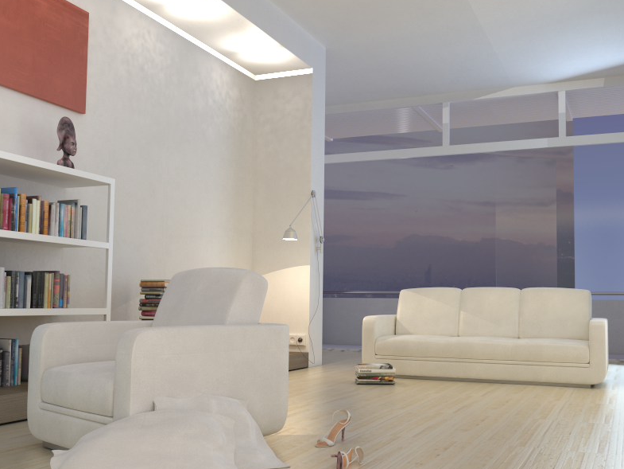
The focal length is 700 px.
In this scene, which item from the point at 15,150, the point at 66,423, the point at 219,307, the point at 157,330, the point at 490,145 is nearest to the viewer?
the point at 157,330

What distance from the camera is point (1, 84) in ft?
15.8

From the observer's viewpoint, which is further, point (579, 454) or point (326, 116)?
point (326, 116)

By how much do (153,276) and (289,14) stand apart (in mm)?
2990

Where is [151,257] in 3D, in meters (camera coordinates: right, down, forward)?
(-1.40, 0.20, 6.24)

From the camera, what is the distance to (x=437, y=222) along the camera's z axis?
15.0 meters

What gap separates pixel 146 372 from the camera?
2824mm

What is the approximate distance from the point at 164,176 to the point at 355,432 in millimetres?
3528

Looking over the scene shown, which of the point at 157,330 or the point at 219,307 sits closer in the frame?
the point at 157,330

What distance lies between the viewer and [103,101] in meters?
5.75

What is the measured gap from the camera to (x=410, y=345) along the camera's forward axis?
6.40m

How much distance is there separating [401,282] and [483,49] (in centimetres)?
729

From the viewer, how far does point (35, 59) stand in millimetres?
5075

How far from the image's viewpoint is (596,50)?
26.1 ft

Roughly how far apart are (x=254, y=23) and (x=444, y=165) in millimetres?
9200

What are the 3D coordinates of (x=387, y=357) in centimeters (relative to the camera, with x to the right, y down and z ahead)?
(70, 114, 650)

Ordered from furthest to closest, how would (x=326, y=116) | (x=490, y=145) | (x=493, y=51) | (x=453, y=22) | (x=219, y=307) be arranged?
(x=326, y=116) → (x=490, y=145) → (x=493, y=51) → (x=453, y=22) → (x=219, y=307)

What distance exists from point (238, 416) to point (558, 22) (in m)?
5.86

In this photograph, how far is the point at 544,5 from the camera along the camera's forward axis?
681 cm

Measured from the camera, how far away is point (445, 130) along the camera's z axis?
9716mm

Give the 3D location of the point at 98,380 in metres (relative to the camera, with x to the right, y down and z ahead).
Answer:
(-0.89, 0.61, 2.96)

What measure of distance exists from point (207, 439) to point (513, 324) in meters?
4.53

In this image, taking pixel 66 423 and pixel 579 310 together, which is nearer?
pixel 66 423
